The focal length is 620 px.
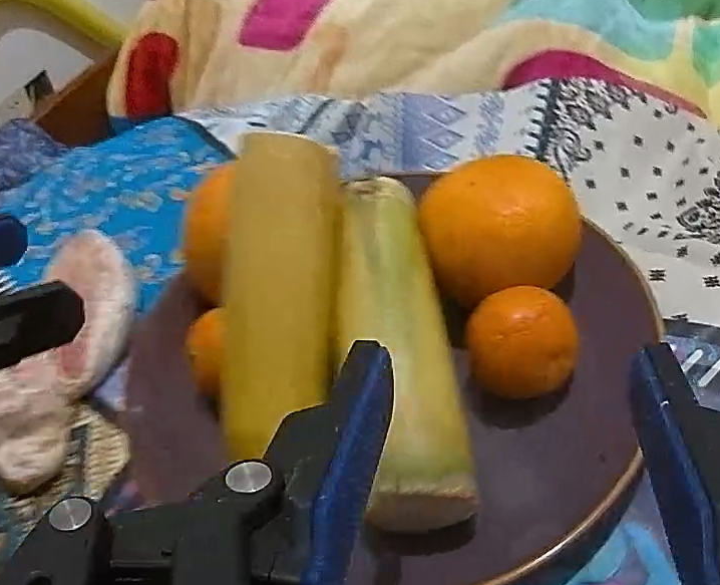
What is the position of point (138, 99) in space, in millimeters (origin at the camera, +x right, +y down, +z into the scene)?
(-276, -218, 693)

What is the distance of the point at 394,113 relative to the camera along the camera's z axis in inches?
16.57

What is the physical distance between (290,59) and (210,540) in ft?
1.682

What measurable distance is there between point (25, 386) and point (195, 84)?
19.02 inches

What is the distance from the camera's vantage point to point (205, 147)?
456mm

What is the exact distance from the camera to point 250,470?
0.087m

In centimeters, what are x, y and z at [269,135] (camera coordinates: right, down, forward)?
(-2.9, -4.7, 18.5)

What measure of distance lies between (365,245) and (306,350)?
1.55 inches

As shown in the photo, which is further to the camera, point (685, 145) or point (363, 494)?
point (685, 145)

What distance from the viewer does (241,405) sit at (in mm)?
182

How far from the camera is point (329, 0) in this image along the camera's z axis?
0.538 meters

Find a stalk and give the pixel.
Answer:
(405, 348)

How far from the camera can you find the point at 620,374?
192 mm

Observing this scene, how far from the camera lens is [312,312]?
185mm

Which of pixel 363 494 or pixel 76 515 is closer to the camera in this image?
pixel 76 515

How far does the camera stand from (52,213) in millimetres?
358

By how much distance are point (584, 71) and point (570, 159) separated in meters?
0.073

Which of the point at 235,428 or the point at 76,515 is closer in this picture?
the point at 76,515
